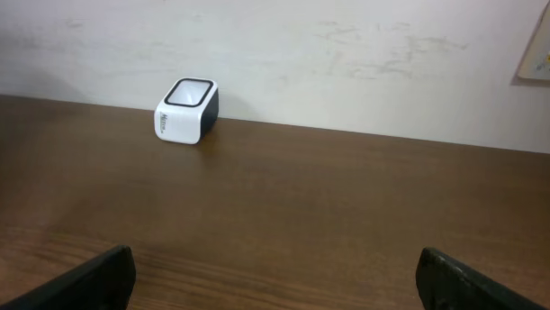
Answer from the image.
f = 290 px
Give me the depth of pixel column 404, row 82. I need it in mm.
Answer:
560 mm.
What's the range from the camera to pixel column 431, row 168? I need it in mm.
Answer:
504 mm.
Based on this photo, what's the distance between pixel column 404, row 82 and pixel column 290, row 223? I need it in mm.
Answer:
377 mm.
Could you check which is nearer to the camera, pixel column 290, row 223 or pixel column 83, row 178?
Answer:
Pixel column 290, row 223.
Give the depth of pixel column 238, row 44 relative to the camera. I need it in mm.
Answer:
578 mm.
What's the z-distance of pixel column 477, row 110 from the camera? I need it in mm.
Answer:
563 mm.
What distance separates pixel column 495, row 25 from the camera? I need it in mm.
Answer:
494 mm.
